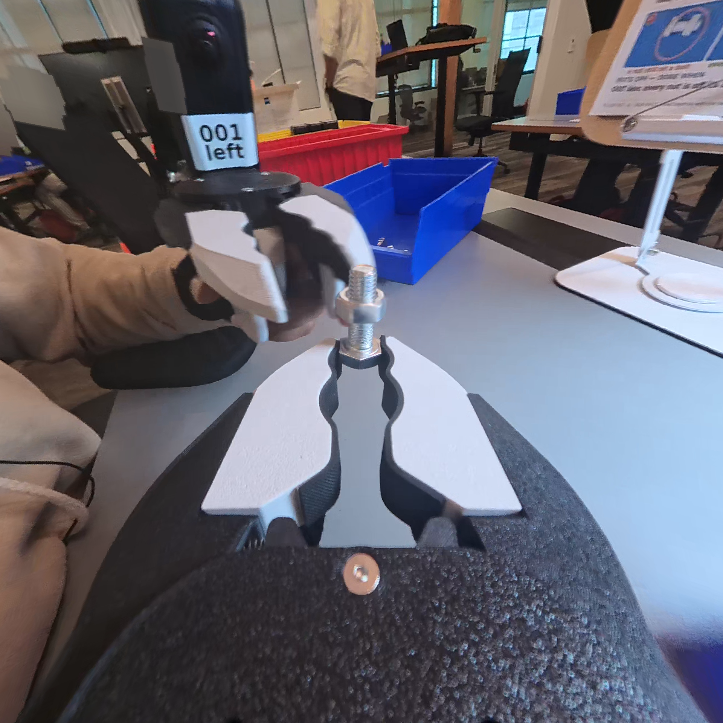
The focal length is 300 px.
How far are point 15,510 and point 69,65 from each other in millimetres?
6111

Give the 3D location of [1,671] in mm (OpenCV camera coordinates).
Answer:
(-169, 146, 142)

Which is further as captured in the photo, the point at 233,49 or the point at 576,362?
the point at 576,362

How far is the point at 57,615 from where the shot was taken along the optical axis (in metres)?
0.181

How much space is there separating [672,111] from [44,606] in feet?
1.920

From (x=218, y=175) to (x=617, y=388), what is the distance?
34.4 centimetres

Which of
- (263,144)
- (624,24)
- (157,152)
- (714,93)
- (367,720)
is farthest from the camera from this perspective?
(157,152)

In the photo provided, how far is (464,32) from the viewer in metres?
2.560

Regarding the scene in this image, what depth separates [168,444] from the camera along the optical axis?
0.267 m

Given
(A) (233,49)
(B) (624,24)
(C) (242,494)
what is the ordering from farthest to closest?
(B) (624,24) → (A) (233,49) → (C) (242,494)

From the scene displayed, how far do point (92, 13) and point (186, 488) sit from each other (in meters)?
7.217

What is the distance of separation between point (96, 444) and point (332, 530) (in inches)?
9.40

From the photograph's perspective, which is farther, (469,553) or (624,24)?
(624,24)

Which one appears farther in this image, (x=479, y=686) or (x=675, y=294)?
(x=675, y=294)

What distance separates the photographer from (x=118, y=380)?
325 mm

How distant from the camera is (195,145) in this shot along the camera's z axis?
180 millimetres

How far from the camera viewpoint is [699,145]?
0.260 m

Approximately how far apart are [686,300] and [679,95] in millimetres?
188

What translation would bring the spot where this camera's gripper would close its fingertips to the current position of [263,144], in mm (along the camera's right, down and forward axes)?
(-276, -607, 715)

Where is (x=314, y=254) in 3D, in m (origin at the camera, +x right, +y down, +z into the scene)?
(-0.023, -0.052, 0.149)

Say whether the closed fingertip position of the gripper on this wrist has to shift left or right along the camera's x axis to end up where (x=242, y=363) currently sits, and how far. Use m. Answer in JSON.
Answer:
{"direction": "left", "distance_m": 0.130}

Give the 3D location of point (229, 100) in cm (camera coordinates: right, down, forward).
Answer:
(-7.4, -14.6, 17.0)

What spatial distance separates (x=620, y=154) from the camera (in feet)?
4.625

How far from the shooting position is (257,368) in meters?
0.331

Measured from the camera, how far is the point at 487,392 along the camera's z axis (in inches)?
10.59

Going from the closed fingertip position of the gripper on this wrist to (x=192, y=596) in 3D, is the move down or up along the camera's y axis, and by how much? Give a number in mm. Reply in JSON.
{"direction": "down", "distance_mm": 44}

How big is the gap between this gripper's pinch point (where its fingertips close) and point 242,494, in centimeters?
9.1
